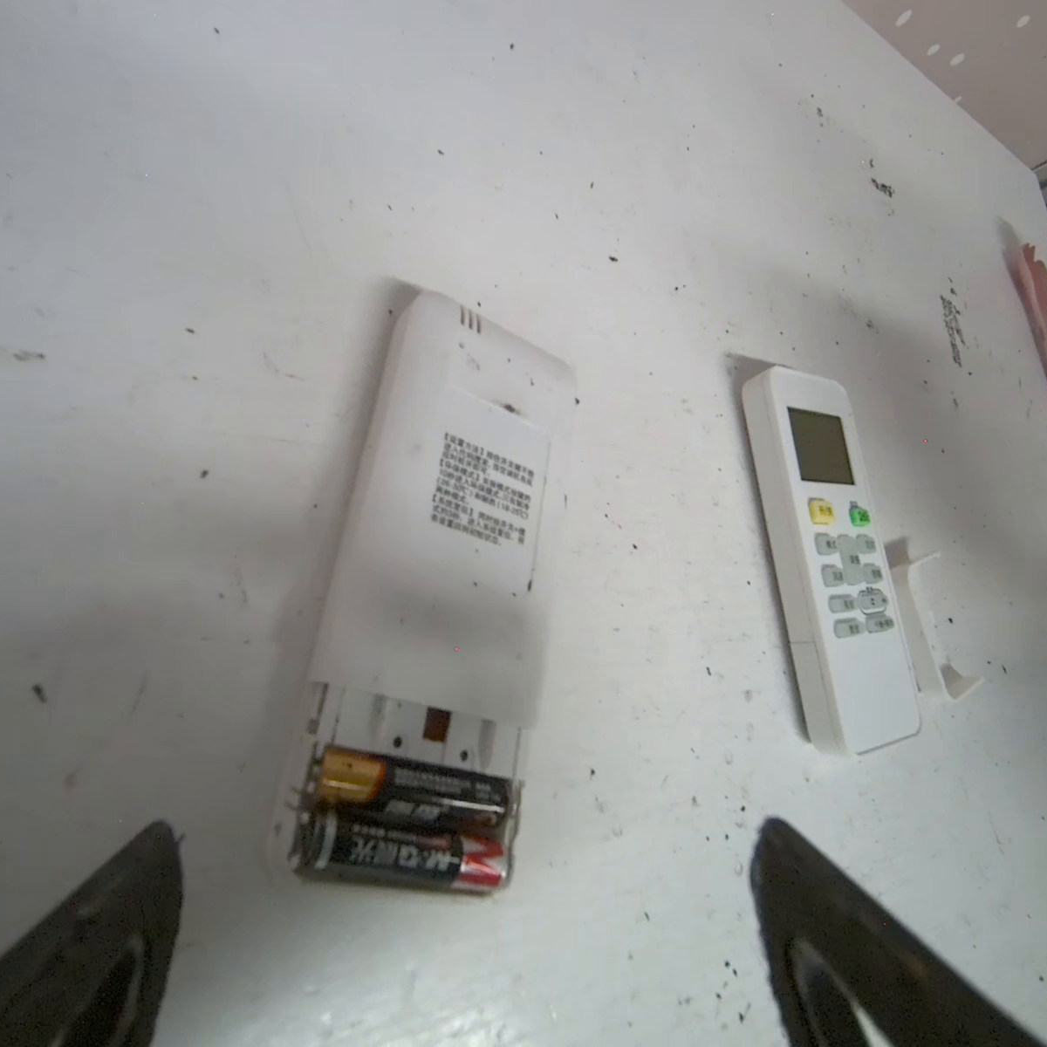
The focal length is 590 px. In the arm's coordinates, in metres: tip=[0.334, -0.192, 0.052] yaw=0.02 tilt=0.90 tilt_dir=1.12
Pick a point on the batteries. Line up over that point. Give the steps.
Batteries: at (409, 812)
Where the gripper would land: (386, 824)
Offset right in the image ≈ 0.004 m
Offset up in the image ≈ 0.002 m
Image right, in the arm's axes = (cos(yaw), sin(yaw)) = (cos(0.02), sin(0.02)) = (1.000, 0.020)
Image up, in the arm's axes = (-sin(yaw), cos(yaw)) = (-0.020, 1.000)
Move = offset right × image right + offset up × image up = 0.004 × (1.000, 0.020) + 0.002 × (-0.020, 1.000) = (0.004, 0.002) m
Goal = tip + move = (0.334, -0.192) + (0.004, 0.002) = (0.338, -0.190) m
Distance to move = √(0.004² + 0.002²) = 0.004 m
Lined up already (within 0.02 m)? 0.004 < 0.02, so yes
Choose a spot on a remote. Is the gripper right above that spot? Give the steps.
Remote: at (447, 543)
Where the gripper would land: (386, 824)
Offset right in the image ≈ 0.008 m
Offset up in the image ≈ 0.054 m
Image right, in the arm's axes = (cos(yaw), sin(yaw)) = (cos(0.02), sin(0.02)) = (1.000, 0.020)
Image up, in the arm's axes = (-sin(yaw), cos(yaw)) = (-0.020, 1.000)
Move = offset right × image right + offset up × image up = 0.008 × (1.000, 0.020) + 0.054 × (-0.020, 1.000) = (0.007, 0.054) m
Goal = tip + move = (0.334, -0.192) + (0.007, 0.054) = (0.341, -0.138) m
Distance to move = √(0.007² + 0.054²) = 0.054 m
Lined up (within 0.02 m)? 0.054 ≥ 0.02, so no
